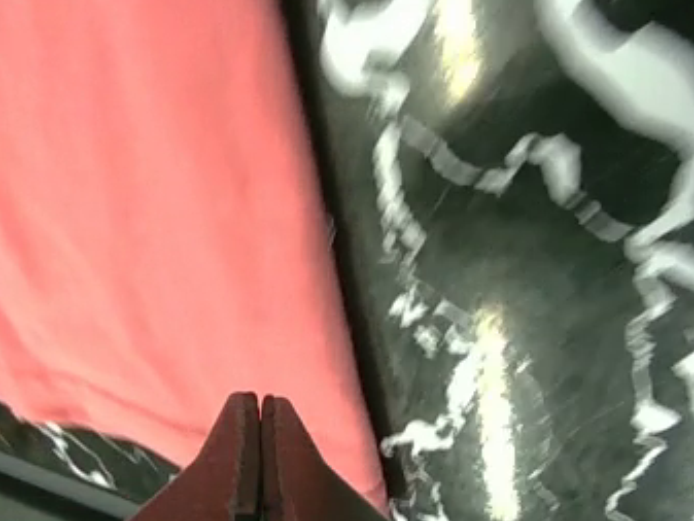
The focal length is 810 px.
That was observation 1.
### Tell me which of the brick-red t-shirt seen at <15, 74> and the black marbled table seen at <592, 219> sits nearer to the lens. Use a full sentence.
Comparing the brick-red t-shirt seen at <15, 74> with the black marbled table seen at <592, 219>, the nearer to the camera is the black marbled table.

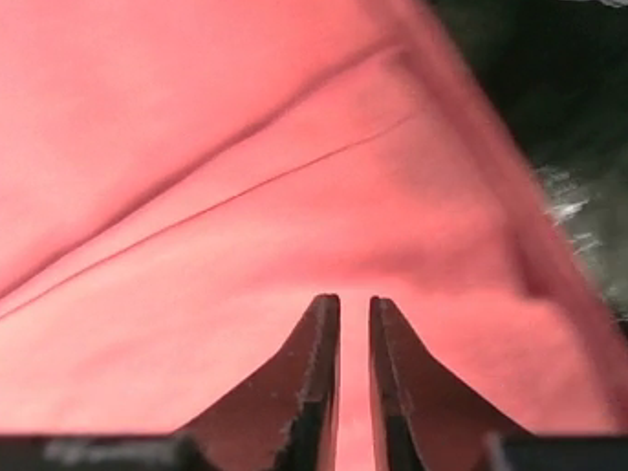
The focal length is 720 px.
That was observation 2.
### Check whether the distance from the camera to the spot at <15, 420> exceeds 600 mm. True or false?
False.

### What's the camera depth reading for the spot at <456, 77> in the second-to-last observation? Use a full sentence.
Looking through the camera, the spot at <456, 77> in the second-to-last observation is about 140 mm away.

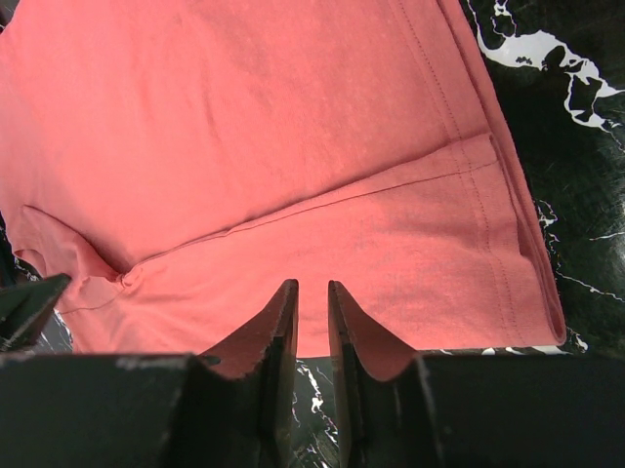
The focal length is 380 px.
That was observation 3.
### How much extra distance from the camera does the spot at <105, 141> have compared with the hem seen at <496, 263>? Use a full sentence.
The range offset of the spot at <105, 141> beyond the hem seen at <496, 263> is 152 mm.

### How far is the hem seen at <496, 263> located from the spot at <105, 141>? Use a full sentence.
The distance of the hem seen at <496, 263> from the spot at <105, 141> is about 347 mm.

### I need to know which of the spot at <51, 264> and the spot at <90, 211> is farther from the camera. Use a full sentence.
Comparing how far the spot at <51, 264> and the spot at <90, 211> are from the camera, the farther is the spot at <51, 264>.

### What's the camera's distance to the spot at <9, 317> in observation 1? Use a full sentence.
The spot at <9, 317> in observation 1 has a depth from the camera of 250 mm.

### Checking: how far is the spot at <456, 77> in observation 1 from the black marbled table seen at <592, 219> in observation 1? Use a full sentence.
The spot at <456, 77> in observation 1 and the black marbled table seen at <592, 219> in observation 1 sit about 34 mm from each other.

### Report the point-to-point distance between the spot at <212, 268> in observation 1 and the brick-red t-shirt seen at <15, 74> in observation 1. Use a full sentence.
The distance from the spot at <212, 268> in observation 1 to the brick-red t-shirt seen at <15, 74> in observation 1 is 66 mm.

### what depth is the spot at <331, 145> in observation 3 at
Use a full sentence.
Seen from the camera, the spot at <331, 145> in observation 3 lies at a depth of 235 mm.

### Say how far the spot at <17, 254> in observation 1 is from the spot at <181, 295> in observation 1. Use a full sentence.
The direct distance between the spot at <17, 254> in observation 1 and the spot at <181, 295> in observation 1 works out to 58 mm.

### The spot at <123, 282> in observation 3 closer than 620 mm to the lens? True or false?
True.

